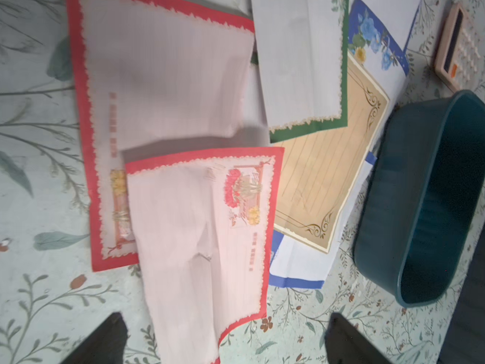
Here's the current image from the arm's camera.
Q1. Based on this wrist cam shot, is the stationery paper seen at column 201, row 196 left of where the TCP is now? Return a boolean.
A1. true

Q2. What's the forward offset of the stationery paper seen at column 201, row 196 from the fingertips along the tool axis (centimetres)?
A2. 10.1

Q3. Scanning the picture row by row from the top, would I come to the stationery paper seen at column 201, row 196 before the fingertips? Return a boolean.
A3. true

